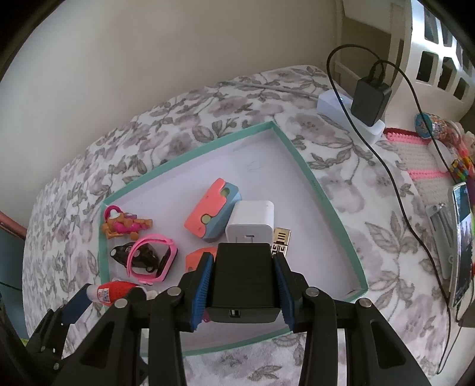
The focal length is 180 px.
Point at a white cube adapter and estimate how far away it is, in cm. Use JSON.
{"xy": [251, 220], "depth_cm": 15.6}
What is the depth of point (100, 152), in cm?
35.3
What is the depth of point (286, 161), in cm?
22.3
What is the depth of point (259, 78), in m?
0.330
